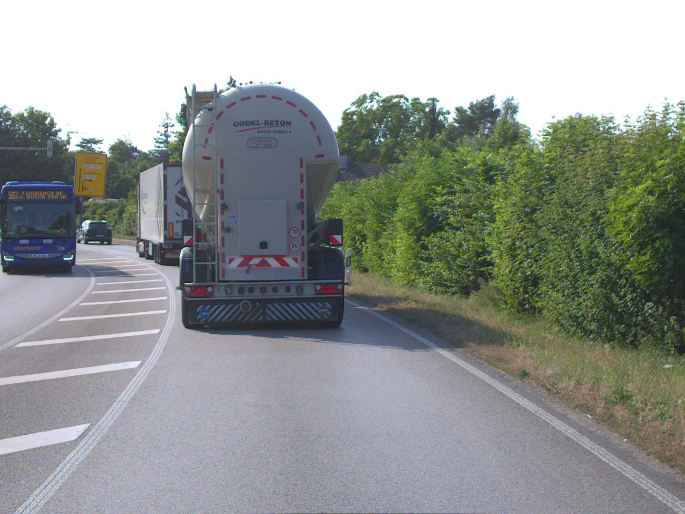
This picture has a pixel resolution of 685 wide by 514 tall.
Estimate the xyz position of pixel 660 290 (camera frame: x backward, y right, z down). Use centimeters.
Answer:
(-1872, 407, 43)

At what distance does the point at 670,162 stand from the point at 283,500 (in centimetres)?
1147

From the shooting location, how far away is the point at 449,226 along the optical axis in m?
35.2

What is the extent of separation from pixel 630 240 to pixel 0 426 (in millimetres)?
9763

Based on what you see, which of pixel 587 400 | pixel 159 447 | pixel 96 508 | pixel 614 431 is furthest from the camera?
pixel 587 400

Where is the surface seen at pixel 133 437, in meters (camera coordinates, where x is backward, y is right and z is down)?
(-10.98, -1.56, 1.33)

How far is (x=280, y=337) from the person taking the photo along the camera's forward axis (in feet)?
67.7

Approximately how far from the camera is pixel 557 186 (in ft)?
84.0

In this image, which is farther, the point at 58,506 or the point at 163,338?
the point at 163,338

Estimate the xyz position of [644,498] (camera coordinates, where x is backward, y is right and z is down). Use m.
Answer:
(-8.62, 1.78, 1.41)

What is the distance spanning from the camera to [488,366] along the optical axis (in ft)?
54.6

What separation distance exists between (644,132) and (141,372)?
412 inches

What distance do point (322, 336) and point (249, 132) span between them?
10.8ft

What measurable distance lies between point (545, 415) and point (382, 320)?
12215mm

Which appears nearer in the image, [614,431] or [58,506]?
[58,506]

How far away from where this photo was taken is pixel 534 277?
84.7ft

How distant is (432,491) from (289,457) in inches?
59.1

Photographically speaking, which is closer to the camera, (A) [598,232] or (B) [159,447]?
(B) [159,447]

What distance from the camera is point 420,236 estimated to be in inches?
1435

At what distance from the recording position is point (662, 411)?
11.9m

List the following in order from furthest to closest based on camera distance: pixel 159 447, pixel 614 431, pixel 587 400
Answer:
1. pixel 587 400
2. pixel 614 431
3. pixel 159 447

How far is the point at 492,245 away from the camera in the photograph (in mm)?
31408

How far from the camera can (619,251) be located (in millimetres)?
19528
